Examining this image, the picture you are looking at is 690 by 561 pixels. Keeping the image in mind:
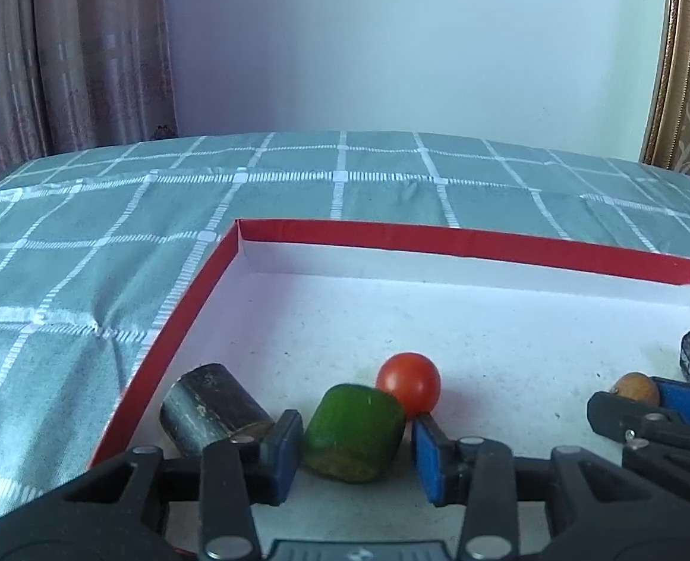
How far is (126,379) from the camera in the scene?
19.1 centimetres

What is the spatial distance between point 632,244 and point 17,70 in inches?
39.10

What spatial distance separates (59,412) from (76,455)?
0.03 m

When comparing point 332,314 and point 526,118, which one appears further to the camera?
point 526,118

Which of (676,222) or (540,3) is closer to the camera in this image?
(676,222)

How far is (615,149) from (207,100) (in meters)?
1.05

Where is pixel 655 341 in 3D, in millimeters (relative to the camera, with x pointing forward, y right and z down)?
(212, 182, 32)

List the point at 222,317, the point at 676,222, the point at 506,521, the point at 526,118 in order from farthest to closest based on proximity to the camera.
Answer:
the point at 526,118
the point at 676,222
the point at 222,317
the point at 506,521

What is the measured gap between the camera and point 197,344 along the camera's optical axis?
195mm

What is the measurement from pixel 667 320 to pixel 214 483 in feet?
0.90

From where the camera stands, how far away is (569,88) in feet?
2.78

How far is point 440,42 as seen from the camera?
0.89 meters

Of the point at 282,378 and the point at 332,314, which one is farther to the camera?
the point at 332,314

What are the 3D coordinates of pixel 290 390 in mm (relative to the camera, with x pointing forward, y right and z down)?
(187, -24, 47)

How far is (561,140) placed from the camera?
0.92 m

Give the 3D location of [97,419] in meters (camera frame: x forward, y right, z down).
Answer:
(0.170, -0.112, 0.060)

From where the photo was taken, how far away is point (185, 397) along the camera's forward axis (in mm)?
143

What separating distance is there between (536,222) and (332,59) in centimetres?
82.4

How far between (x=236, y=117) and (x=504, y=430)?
1.13 m

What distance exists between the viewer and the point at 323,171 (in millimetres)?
406

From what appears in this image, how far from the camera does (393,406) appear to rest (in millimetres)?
142

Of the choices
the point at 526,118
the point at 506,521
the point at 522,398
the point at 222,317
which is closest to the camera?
the point at 506,521

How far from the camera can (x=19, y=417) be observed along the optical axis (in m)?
0.16
